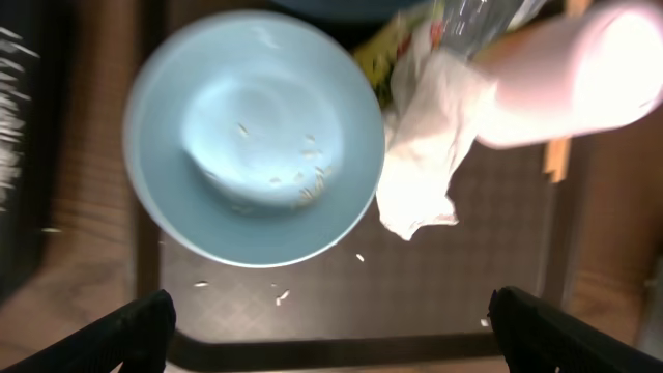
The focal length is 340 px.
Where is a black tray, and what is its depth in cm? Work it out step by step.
Position in the image: (390, 310)
Endpoints: (136, 281), (573, 241)
Span in pixels = √((573 − 136)² + (281 − 241)²) = 439 px
Physical span ≈ 31.1 cm
Depth = focal length × physical span / span in pixels = 340 × 31.1 / 439 = 24.1 cm
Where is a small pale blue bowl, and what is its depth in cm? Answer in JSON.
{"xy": [254, 135], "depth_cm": 20.2}
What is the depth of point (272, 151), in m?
0.205
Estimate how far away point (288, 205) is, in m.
0.210
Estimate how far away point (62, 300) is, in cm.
19.5
